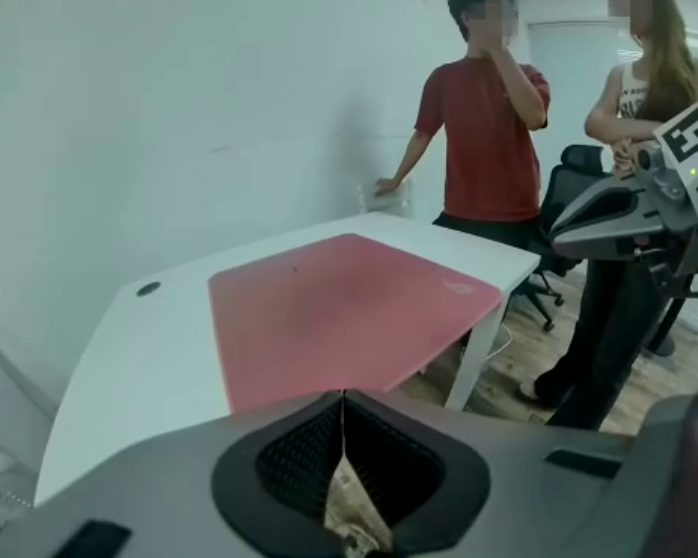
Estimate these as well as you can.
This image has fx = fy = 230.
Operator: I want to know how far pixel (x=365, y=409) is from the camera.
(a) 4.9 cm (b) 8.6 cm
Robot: (b)
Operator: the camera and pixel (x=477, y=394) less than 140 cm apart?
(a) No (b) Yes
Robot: (b)
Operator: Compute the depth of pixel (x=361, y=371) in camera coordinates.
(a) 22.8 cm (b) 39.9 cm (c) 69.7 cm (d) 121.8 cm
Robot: (a)
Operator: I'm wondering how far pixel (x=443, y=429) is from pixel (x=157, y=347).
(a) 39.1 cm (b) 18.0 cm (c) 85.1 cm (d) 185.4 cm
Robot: (a)
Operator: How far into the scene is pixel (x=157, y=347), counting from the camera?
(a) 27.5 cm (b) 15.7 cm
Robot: (a)
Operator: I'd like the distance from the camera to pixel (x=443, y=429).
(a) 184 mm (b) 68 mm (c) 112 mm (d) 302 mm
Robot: (b)
